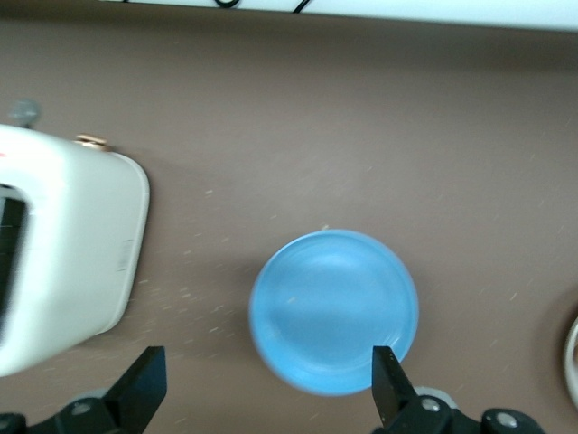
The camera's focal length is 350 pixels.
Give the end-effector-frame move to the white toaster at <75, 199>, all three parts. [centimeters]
Looks like 18.3 centimetres to the left, 6.9 centimetres up and 15.2 centimetres forward.
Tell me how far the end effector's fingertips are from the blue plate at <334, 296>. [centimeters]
My estimate: 28.2 centimetres.
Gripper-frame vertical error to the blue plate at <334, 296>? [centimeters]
The up/down move of the end effector in its own frame that lines it up with the blue plate at <334, 296> is 5.5 centimetres down.
